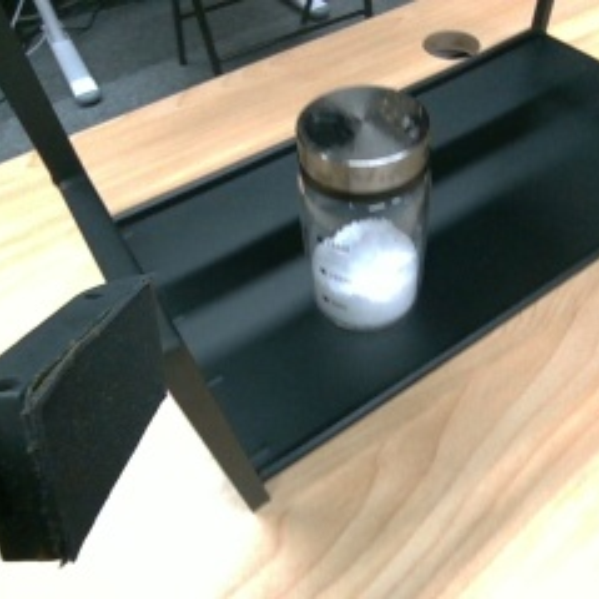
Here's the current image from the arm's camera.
### Would a 2.7 centimetres slot accommodate the jar widthwise? True or false?
false

### How long do you think the jar is? Use centimeters. A rough figure will do. Spell it out.
eleven centimetres

### Can you tell how far the jar is from the camera? Use centimeters. A rough figure will do. Spell it out.
twenty-three centimetres

